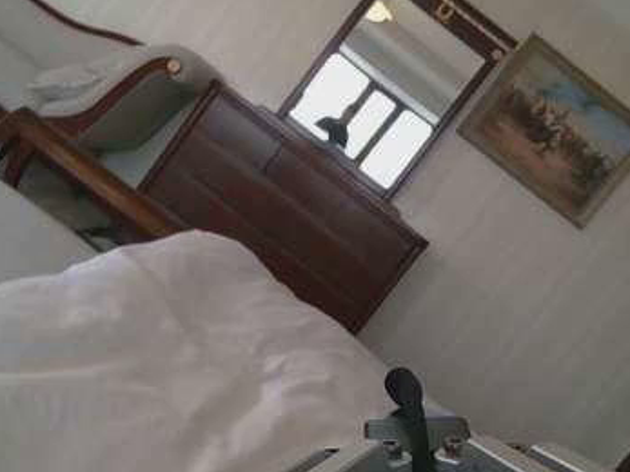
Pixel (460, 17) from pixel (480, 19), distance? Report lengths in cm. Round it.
9 cm.
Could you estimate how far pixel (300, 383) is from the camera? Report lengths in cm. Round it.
107 cm.
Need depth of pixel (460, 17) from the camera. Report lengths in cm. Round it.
341 cm.
